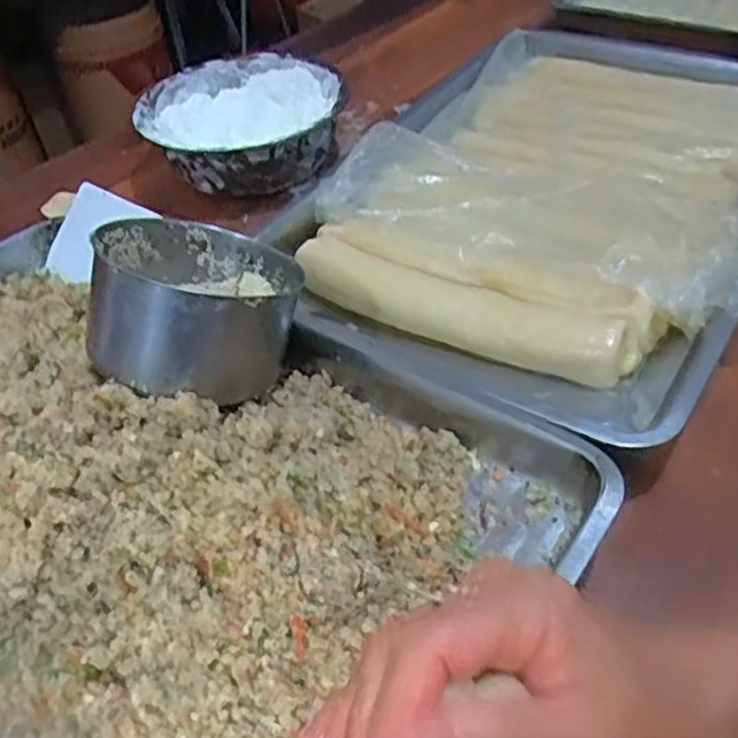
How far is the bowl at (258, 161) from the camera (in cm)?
78.1
